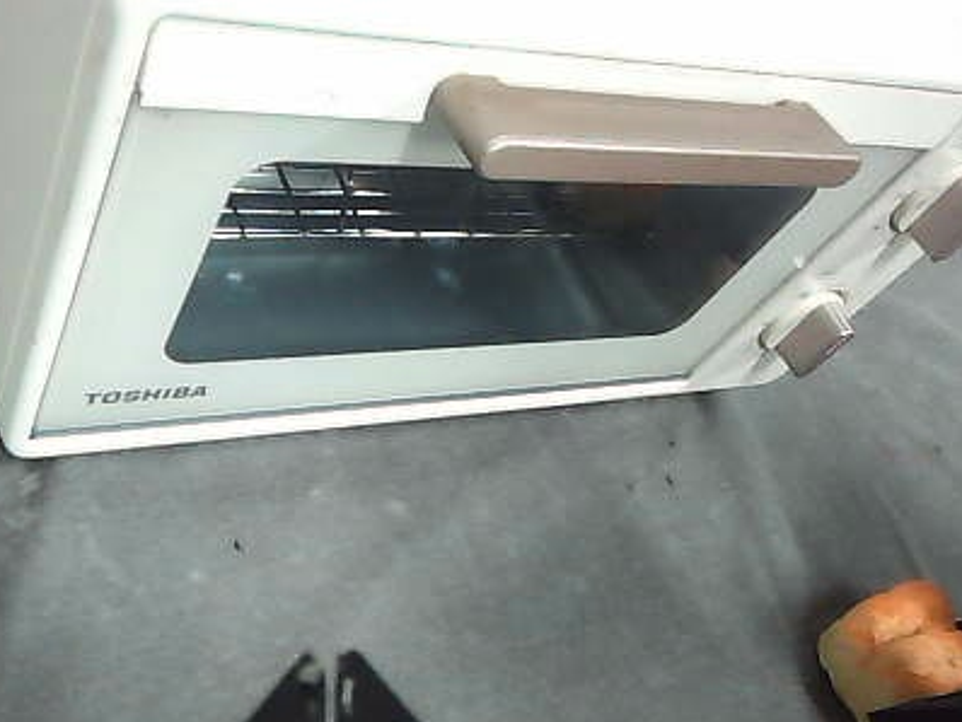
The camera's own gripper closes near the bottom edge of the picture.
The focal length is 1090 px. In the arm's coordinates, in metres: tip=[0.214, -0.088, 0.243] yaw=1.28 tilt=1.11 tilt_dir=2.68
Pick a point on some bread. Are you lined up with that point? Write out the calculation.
Bread: pixel (900, 653)
Where the gripper would land if it went straight down: below the image
Gap right in the image ≈ 0.300 m
Gap up in the image ≈ 0.161 m
Image right, in the arm's axes = (cos(yaw), sin(yaw)) = (cos(1.28), sin(1.28)) = (0.287, 0.958)
Image up, in the arm's axes = (-sin(yaw), cos(yaw)) = (-0.958, 0.287)
Move = gap right × image right + gap up × image up = 0.300 × (0.287, 0.958) + 0.161 × (-0.958, 0.287) = (-0.068, 0.334) m
Goal = tip + move = (0.214, -0.088) + (-0.068, 0.334) = (0.146, 0.246) m
Distance to move = √((-0.068)² + 0.334²) = 0.341 m
Lined up (within 0.02 m)? 0.341 ≥ 0.02, so no
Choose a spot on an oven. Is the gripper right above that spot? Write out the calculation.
Oven: pixel (508, 160)
Where the gripper would land if it went straight down: below the image
Gap right in the image ≈ 0.051 m
Gap up in the image ≈ 0.159 m
Image right, in the arm's axes = (cos(yaw), sin(yaw)) = (cos(1.28), sin(1.28)) = (0.287, 0.958)
Image up, in the arm's axes = (-sin(yaw), cos(yaw)) = (-0.958, 0.287)
Move = gap right × image right + gap up × image up = 0.051 × (0.287, 0.958) + 0.159 × (-0.958, 0.287) = (-0.138, 0.094) m
Goal = tip + move = (0.214, -0.088) + (-0.138, 0.094) = (0.076, 0.006) m
Distance to move = √((-0.138)² + 0.094²) = 0.167 m
Lined up (within 0.02 m)? 0.167 ≥ 0.02, so no
